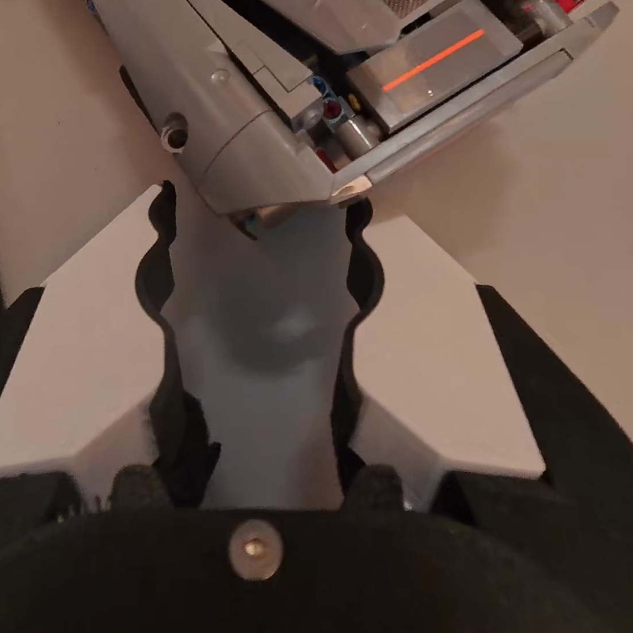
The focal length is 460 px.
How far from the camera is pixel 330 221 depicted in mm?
168

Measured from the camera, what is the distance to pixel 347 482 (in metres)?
0.17

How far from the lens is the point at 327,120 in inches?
3.92

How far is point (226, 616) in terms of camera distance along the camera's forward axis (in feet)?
0.17

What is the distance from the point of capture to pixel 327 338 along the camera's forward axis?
0.17m

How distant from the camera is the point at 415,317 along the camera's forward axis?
0.291ft

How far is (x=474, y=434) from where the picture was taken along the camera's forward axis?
0.07m

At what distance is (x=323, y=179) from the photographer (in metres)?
0.10

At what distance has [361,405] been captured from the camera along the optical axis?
0.08 metres

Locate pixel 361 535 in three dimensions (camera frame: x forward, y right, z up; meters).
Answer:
(0.057, 0.004, -0.023)
